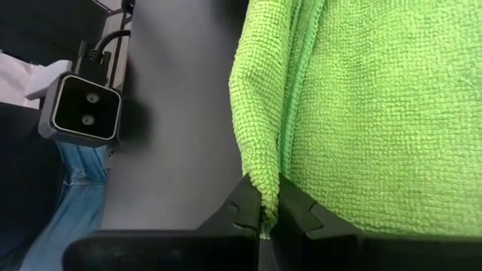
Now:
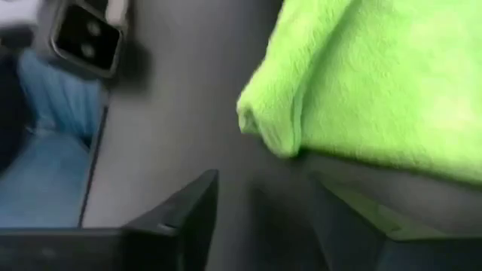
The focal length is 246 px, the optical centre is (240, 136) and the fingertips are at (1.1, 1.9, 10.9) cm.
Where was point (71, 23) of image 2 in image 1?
[71, 99]
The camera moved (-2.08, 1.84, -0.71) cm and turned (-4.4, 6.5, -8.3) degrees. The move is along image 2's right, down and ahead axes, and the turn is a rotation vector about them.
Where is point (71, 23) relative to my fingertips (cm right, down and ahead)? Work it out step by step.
In image 1: (71, 99)
Lens distortion: small
Without the rotation = (71, 99) rotated by (4.4, -6.5, 8.3) degrees = (32, 46)
Parallax in x = 32 - 71 = -39 px
Pixels from centre = 32 - 240 = -208 px
Depth = (focal length * move right - pixels from centre * move ahead) / parallax = (246 * (-2.08) - (-208) * (-0.71)) / (-39) = (-511.68 - 147.68) / (-39) = -659.36 / (-39) = 16.9 cm
Right of the camera ≈ -11.7 cm
Down from the camera ≈ -7.9 cm
From the fingertips = (right, down, depth) - fingertips = (-11.7, -7.9, 16.9) - (1.1, 1.9, 10.9) = (-12.8, -9.8, 6.0) cm
Would the fingertips close on that exact spot? no
